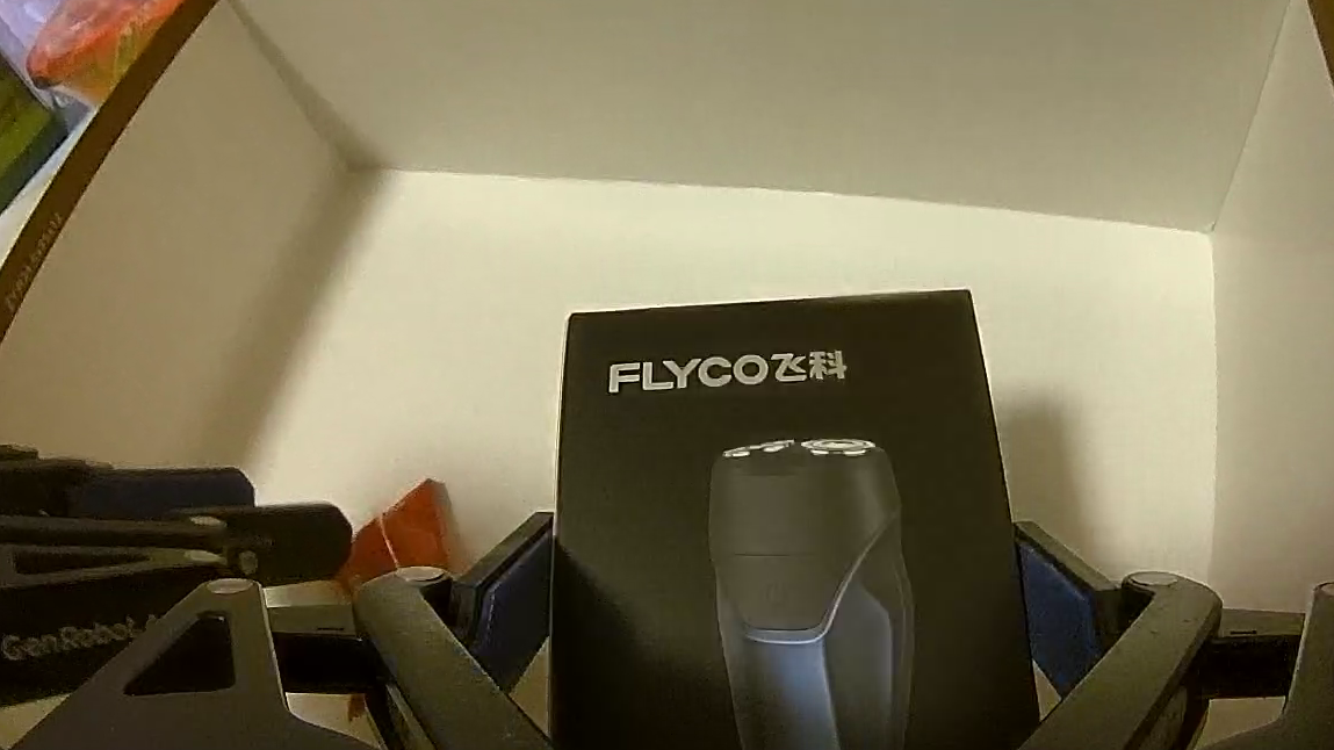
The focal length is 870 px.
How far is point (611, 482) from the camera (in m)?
0.128
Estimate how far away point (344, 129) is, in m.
0.306
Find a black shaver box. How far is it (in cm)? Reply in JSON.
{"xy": [790, 568], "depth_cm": 11.9}
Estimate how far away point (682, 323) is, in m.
0.142
